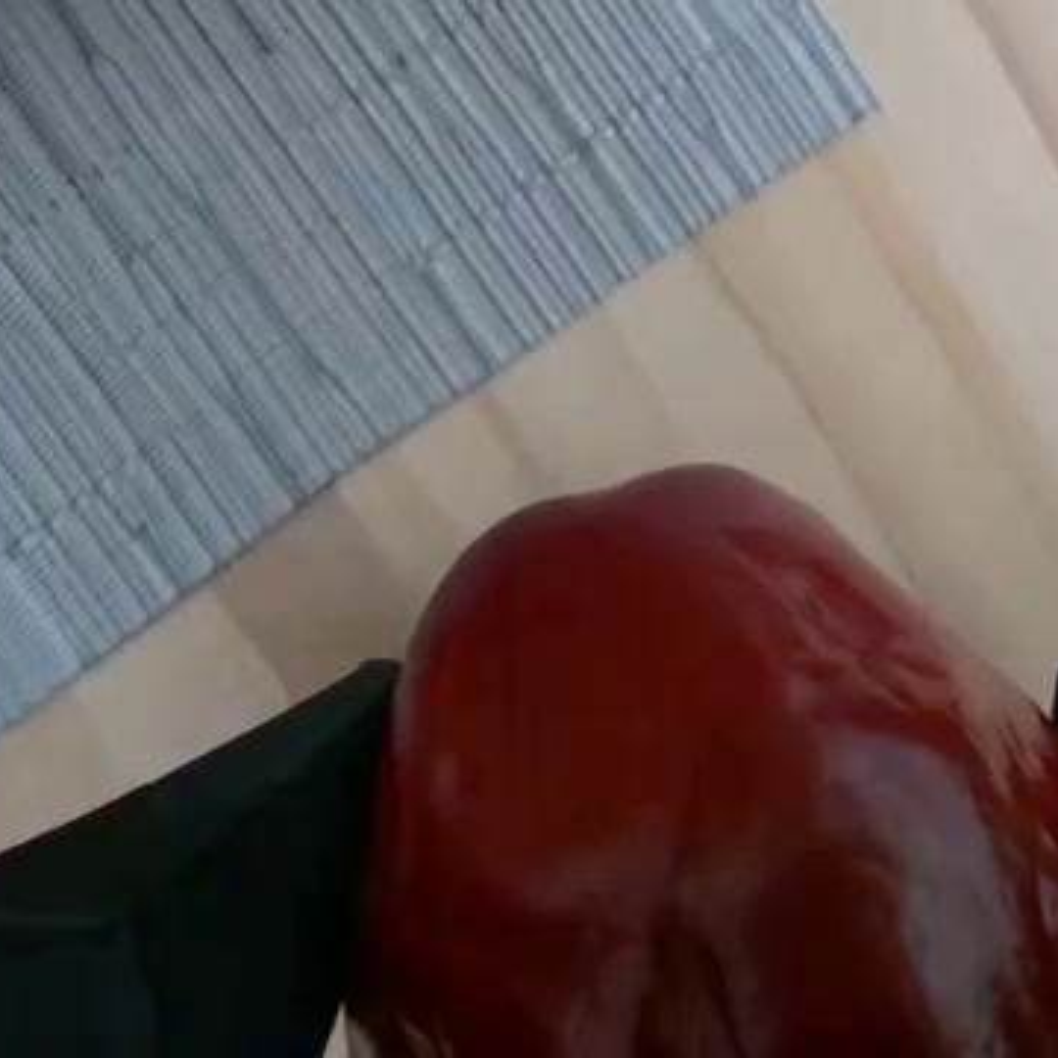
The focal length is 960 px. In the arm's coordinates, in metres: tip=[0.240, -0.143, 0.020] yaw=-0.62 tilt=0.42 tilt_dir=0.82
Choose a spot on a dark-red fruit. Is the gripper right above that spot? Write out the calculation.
Dark-red fruit: pixel (736, 768)
Spot straight below the gripper: (749, 695)
Gap right in the image ≈ -0.007 m
Gap up in the image ≈ -0.001 m
Image right, in the arm's axes = (cos(yaw), sin(yaw)) = (cos(-0.62), sin(-0.62)) = (0.814, -0.581)
Image up, in the arm's axes = (-sin(yaw), cos(yaw)) = (0.581, 0.814)
Move = gap right × image right + gap up × image up = -0.007 × (0.814, -0.581) + (-0.001) × (0.581, 0.814) = (-0.006, 0.003) m
Goal = tip + move = (0.240, -0.143) + (-0.006, 0.003) = (0.234, -0.140) m
Length of the move = √((-0.006)² + 0.003²) = 0.007 m
Lined up (within 0.02 m)? 0.007 < 0.02, so yes
